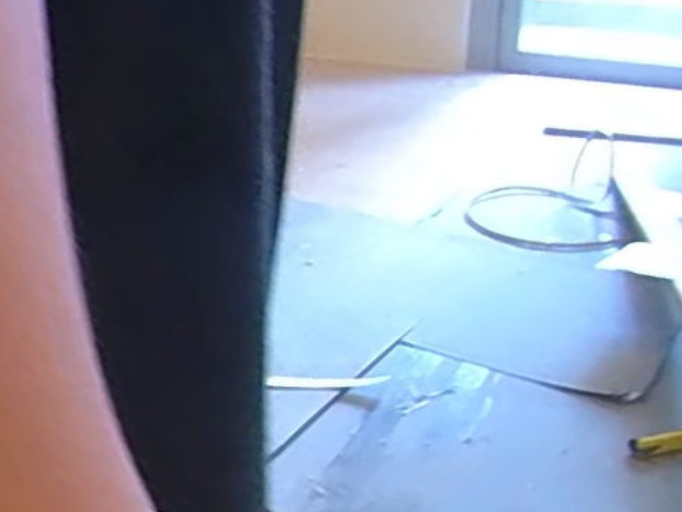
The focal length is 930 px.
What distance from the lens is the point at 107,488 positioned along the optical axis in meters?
0.10

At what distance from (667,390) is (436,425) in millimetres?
285

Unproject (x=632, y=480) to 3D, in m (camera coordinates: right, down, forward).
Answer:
(0.330, 0.254, 1.058)

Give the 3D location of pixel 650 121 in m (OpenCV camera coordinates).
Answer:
(0.860, -0.373, 2.589)

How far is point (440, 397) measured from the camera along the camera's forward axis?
3.945 ft

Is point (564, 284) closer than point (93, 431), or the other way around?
point (93, 431)

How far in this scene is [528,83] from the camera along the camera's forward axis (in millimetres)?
2595

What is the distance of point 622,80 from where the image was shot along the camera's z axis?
2.55 meters

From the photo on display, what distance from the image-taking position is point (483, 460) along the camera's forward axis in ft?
3.69

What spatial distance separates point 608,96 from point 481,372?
1.55m

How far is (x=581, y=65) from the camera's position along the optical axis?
2531 mm

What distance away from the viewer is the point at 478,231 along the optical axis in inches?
67.95

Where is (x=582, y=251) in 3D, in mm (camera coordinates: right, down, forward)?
(410, -8, 1579)

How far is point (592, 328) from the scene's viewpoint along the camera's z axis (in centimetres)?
135.3

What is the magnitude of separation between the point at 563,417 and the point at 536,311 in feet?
0.94

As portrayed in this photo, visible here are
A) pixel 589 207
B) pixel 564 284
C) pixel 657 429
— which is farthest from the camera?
pixel 589 207

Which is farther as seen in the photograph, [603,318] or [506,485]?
[603,318]

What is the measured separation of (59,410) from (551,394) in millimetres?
1161

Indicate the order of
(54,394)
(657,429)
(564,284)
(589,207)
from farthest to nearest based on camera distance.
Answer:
(589,207) → (564,284) → (657,429) → (54,394)

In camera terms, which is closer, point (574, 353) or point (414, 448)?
point (414, 448)

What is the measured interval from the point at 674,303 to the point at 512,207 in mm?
532

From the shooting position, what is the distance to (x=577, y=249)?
62.42 inches

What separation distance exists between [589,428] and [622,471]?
0.09 metres
